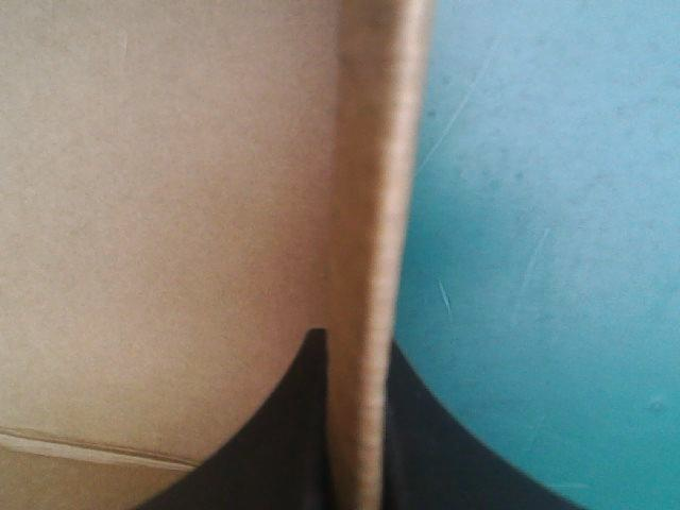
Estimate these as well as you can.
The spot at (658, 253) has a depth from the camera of 15.6 cm.
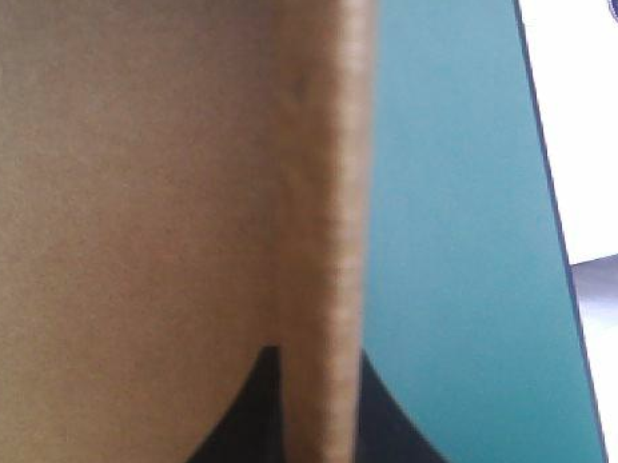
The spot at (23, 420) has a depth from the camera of 15.9 cm.
